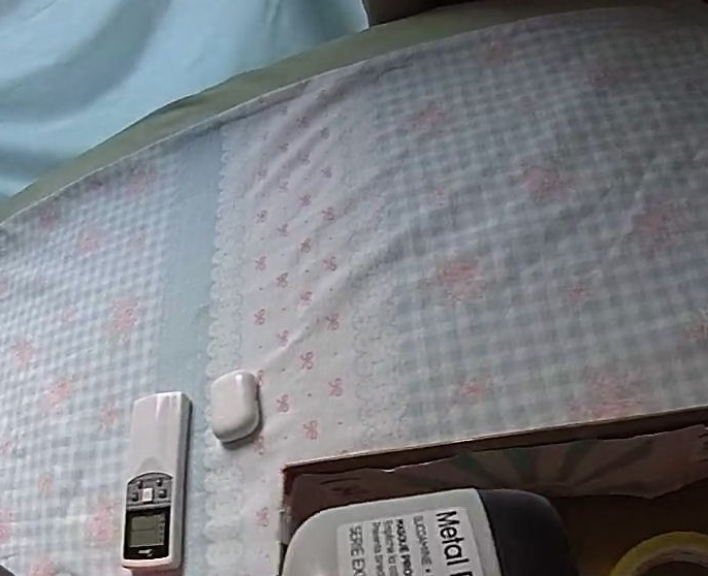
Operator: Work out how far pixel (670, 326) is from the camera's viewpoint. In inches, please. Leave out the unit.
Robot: 16.5
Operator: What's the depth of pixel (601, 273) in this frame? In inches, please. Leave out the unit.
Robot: 18.4
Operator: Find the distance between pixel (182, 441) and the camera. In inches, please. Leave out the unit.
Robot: 20.7
